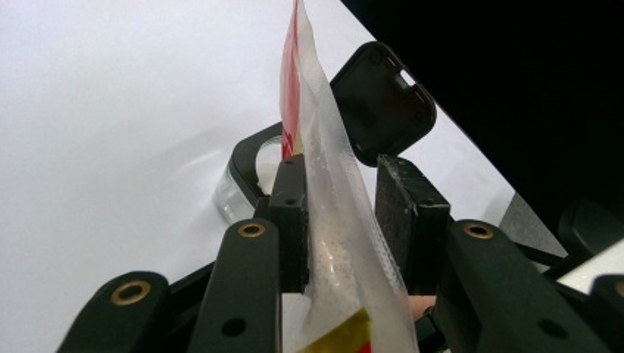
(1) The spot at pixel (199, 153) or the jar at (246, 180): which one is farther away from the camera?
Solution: the spot at pixel (199, 153)
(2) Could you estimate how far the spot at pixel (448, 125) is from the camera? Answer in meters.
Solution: 0.457 m
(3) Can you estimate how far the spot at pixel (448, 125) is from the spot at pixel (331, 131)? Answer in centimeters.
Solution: 40.7 cm
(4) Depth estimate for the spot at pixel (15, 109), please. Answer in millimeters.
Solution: 244 mm
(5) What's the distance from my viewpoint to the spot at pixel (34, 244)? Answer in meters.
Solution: 0.217 m
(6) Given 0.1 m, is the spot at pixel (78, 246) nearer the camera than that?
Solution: no
